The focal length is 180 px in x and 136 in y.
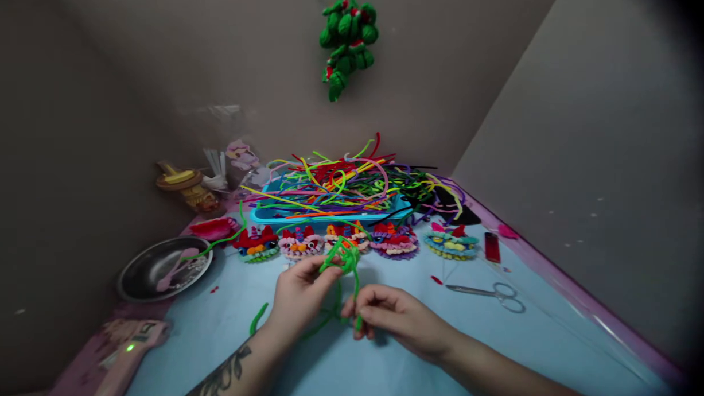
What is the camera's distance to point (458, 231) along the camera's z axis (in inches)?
15.11

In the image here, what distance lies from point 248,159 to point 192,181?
0.155 meters

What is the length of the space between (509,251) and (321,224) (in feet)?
1.248

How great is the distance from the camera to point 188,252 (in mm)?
340

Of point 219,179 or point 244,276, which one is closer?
point 244,276

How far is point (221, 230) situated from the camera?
35.6cm

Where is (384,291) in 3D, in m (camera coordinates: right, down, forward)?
(0.038, 0.155, 0.238)

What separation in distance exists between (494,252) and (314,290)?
0.374 metres

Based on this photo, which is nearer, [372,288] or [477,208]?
[372,288]

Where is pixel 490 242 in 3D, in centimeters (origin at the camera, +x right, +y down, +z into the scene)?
(28.2, 12.2, 42.8)

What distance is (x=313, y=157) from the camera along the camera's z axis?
49.9 cm

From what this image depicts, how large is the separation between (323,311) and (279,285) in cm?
11.9

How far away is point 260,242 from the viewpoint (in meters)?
0.345

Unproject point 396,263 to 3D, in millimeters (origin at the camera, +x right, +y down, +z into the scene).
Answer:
(82, 168, 369)

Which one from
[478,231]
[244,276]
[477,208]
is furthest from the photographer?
[477,208]

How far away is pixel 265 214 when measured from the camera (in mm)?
405

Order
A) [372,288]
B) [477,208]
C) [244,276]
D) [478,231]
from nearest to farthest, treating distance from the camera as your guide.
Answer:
[372,288] < [244,276] < [478,231] < [477,208]

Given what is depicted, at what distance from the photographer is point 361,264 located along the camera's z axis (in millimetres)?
362

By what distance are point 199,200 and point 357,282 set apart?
17.22 inches

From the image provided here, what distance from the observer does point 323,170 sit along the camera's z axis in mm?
457

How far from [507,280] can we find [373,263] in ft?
0.745

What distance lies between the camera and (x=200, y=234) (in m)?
0.340
